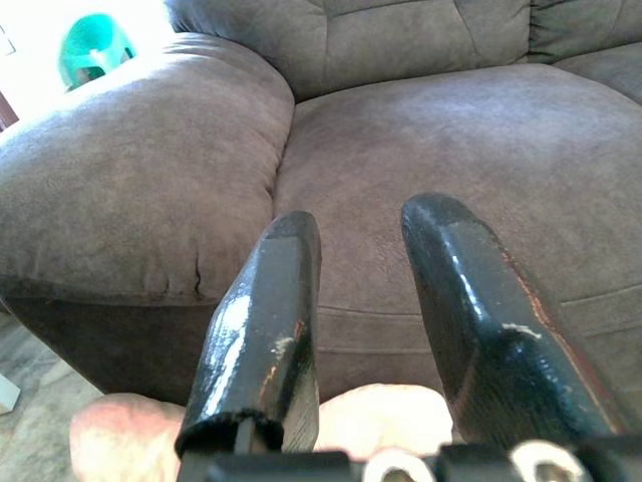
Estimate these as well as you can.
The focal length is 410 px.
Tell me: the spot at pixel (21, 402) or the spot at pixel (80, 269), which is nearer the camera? the spot at pixel (80, 269)
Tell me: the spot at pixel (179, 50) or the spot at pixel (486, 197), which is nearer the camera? the spot at pixel (486, 197)
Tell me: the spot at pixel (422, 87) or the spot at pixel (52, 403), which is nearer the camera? the spot at pixel (422, 87)
